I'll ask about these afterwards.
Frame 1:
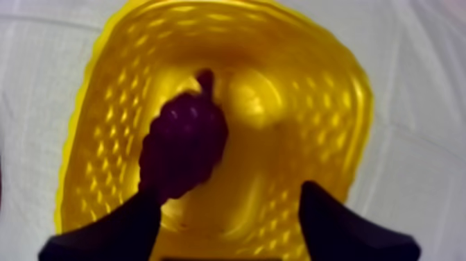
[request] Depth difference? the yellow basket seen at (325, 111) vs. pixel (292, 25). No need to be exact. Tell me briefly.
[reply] My estimate is 4 cm.
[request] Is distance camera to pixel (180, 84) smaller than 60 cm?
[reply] yes
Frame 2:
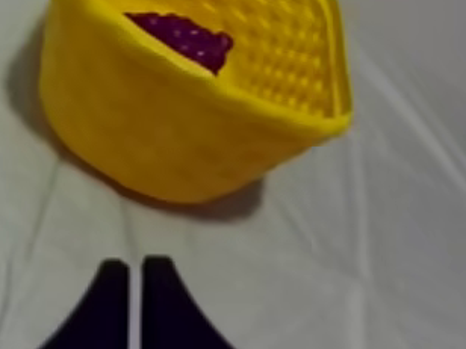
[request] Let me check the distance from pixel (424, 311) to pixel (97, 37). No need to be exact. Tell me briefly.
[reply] roughly 33 cm
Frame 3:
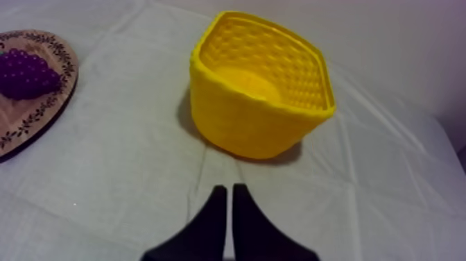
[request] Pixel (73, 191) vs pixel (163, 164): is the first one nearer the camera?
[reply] yes
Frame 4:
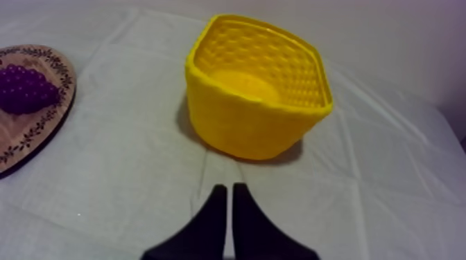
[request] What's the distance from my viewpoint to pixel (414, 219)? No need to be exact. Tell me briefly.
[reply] Its depth is about 36 cm.
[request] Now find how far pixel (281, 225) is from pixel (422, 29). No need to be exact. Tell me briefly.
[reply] Somewhere around 64 cm.
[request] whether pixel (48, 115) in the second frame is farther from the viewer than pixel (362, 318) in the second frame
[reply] no
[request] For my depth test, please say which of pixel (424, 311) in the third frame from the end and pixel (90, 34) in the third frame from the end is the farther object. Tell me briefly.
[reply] It's pixel (424, 311) in the third frame from the end.
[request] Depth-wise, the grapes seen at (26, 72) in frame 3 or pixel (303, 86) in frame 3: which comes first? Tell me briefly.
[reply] The closer one is the grapes seen at (26, 72) in frame 3.
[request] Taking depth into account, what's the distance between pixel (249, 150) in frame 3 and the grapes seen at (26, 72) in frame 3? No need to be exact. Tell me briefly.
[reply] I'd say 31 cm.
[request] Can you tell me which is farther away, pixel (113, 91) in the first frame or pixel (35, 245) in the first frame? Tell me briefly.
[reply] Farther: pixel (35, 245) in the first frame
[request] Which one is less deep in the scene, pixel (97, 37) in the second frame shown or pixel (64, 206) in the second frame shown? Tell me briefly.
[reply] It looks like pixel (97, 37) in the second frame shown is nearer.
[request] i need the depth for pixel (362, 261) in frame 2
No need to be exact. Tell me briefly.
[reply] Its depth is about 43 cm.
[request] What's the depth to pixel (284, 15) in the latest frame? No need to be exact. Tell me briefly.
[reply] Depth: 59 cm.
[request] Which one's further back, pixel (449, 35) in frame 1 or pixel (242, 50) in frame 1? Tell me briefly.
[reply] Pixel (449, 35) in frame 1 is further.
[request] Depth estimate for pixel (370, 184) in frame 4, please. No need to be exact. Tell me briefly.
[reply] I'd estimate 38 cm.
